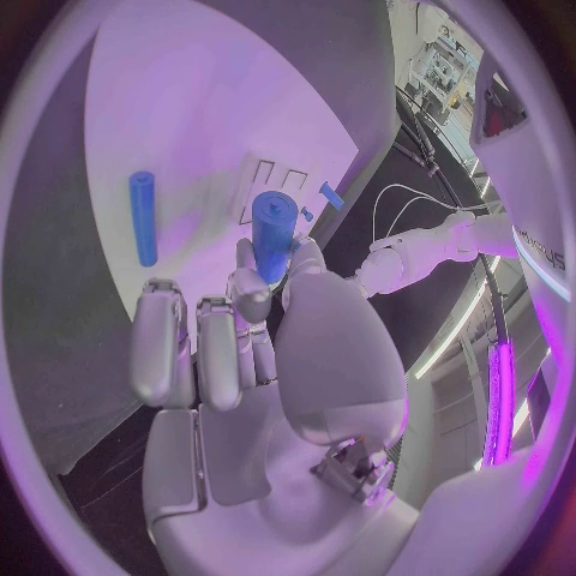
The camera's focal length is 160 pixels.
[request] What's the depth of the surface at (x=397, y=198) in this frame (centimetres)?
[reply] 57.1 cm or so.
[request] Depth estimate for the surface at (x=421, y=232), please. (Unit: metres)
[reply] Looks like 0.295 m.
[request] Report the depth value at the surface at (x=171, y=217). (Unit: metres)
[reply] About 0.095 m.
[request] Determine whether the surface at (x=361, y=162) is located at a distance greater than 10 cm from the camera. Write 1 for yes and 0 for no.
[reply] 1
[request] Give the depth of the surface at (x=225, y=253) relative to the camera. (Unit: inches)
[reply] It's about 7.0 in away.
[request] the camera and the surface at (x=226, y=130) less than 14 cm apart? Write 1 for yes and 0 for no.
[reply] 1
